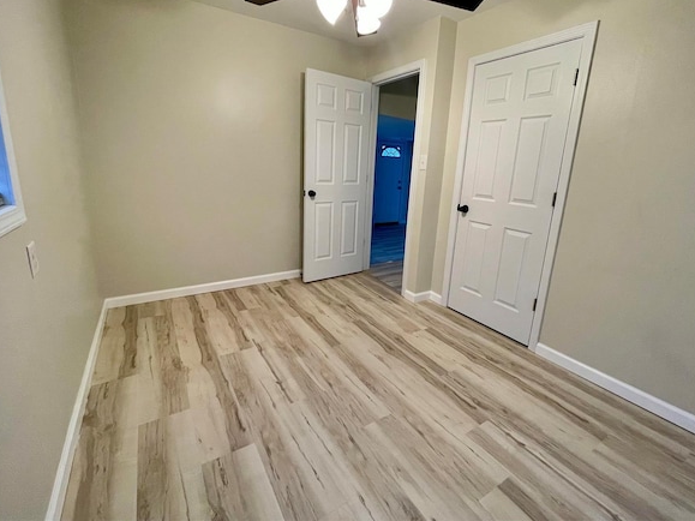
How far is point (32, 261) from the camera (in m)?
1.058
